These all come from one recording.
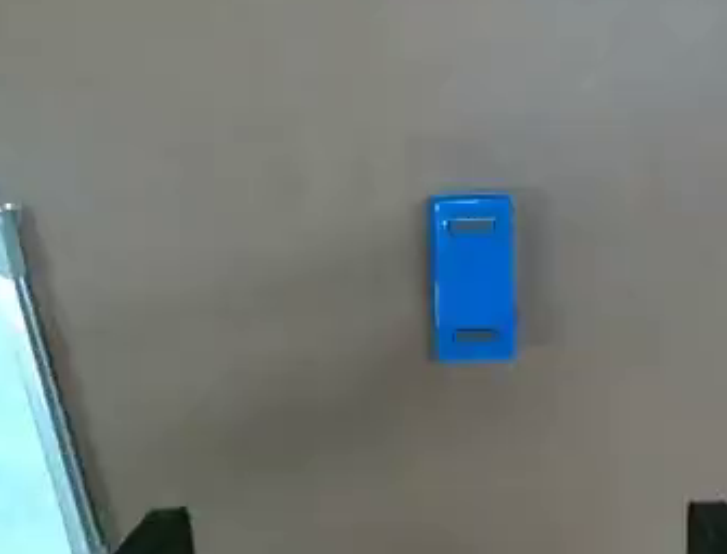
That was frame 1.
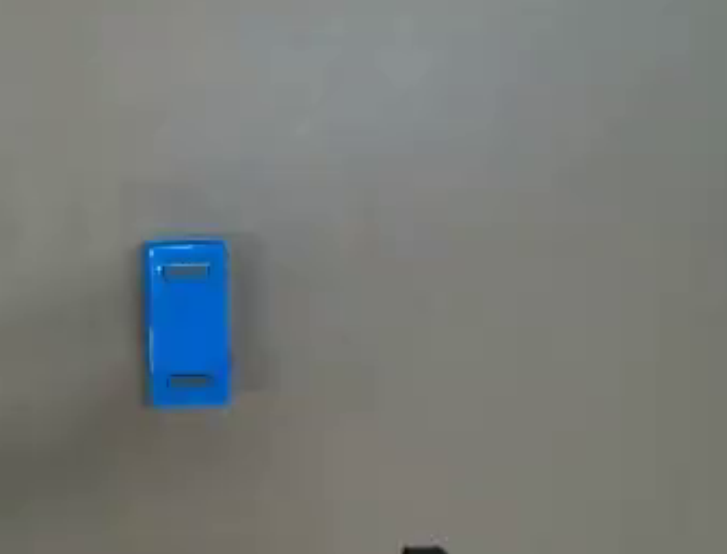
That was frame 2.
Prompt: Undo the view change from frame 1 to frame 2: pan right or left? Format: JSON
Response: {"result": "left"}

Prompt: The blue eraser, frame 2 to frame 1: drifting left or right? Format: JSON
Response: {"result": "right"}

